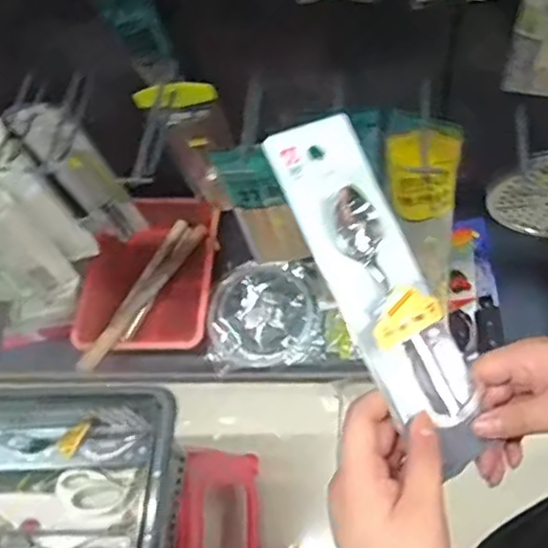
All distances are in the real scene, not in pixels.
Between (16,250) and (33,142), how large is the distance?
6.02 inches

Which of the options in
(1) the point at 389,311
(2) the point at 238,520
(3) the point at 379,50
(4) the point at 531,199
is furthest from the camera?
(2) the point at 238,520

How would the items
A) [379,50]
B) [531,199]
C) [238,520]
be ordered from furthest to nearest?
1. [238,520]
2. [379,50]
3. [531,199]

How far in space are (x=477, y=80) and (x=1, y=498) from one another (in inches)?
37.16

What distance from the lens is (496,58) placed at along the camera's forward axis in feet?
3.424

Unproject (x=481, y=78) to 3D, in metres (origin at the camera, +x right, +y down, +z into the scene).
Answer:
(0.376, -0.354, 1.083)

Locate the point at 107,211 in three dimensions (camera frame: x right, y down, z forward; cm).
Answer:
(-25.2, -10.7, 108.6)

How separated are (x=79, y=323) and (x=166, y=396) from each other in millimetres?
592

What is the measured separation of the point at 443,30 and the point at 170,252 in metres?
0.753

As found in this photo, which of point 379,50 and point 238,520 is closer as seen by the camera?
point 379,50

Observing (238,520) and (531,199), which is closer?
(531,199)

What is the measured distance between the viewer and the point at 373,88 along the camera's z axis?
1229 millimetres

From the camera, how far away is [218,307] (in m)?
1.422

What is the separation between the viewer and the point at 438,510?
382 millimetres

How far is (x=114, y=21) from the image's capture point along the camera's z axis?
3.071 ft

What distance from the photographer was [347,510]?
0.390 meters

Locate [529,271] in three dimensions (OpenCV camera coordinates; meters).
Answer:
(0.543, -0.003, 1.297)

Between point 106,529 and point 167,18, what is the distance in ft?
2.244

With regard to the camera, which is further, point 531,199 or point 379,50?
point 379,50

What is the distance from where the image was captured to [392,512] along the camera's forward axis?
384mm

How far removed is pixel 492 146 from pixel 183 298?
0.747m

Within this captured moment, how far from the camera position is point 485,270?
133.7cm

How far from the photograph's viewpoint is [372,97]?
1.244 meters
